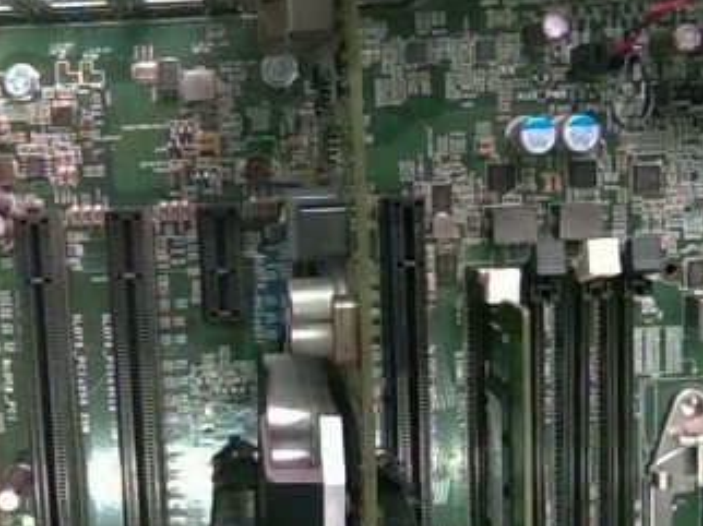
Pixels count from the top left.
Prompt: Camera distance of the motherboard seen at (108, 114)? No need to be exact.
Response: 7 in

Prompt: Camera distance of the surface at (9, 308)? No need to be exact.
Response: 8 in

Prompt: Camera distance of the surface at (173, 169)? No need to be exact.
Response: 8 in

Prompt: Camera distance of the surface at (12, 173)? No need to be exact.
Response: 7 in

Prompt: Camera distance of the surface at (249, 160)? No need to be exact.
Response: 8 in

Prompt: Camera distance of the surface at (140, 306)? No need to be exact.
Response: 8 in

